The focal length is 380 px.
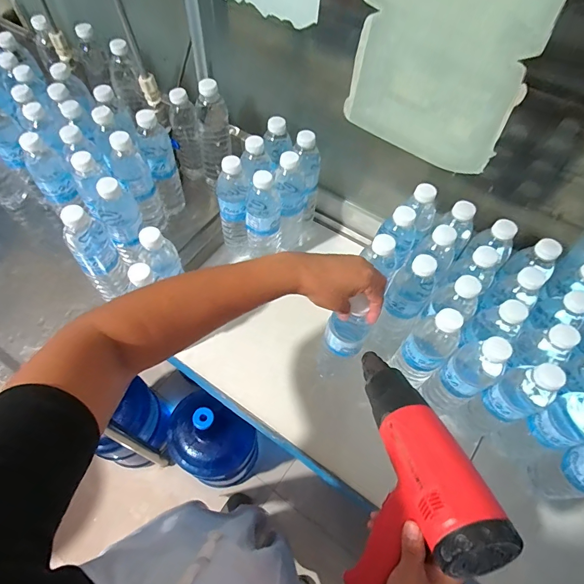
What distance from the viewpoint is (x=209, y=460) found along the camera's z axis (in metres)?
1.006

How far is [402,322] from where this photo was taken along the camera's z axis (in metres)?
0.678

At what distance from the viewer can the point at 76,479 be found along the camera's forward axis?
9.76 inches

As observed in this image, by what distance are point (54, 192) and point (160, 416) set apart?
78.9 centimetres

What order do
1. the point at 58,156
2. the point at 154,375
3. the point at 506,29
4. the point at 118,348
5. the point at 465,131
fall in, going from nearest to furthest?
the point at 118,348, the point at 506,29, the point at 465,131, the point at 58,156, the point at 154,375

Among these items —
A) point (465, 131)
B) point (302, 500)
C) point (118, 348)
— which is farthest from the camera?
point (302, 500)

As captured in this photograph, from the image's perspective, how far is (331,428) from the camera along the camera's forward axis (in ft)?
1.985

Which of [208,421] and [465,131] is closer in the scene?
[465,131]

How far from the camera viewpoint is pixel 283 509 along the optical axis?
125.5cm

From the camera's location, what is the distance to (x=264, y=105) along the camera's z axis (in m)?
0.804

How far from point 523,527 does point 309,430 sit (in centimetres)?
33.8

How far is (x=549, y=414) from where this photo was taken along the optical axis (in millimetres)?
492

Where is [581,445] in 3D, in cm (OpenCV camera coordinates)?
(35.3, 19.0, 47.1)

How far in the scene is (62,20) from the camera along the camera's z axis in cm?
102.6

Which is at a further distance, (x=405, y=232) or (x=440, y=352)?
(x=405, y=232)

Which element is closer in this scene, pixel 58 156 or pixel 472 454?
pixel 472 454

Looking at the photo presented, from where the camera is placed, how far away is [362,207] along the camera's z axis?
2.592 ft

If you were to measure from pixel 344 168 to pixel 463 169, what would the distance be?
22.1cm

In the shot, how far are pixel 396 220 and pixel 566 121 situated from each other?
1.243 feet

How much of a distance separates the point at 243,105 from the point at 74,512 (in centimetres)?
133.3

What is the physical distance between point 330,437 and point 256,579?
0.291m

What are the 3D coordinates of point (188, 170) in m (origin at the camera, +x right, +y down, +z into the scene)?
(-0.238, -0.270, 0.875)

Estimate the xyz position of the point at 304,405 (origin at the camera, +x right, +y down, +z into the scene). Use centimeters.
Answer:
(1.9, 19.1, 61.8)
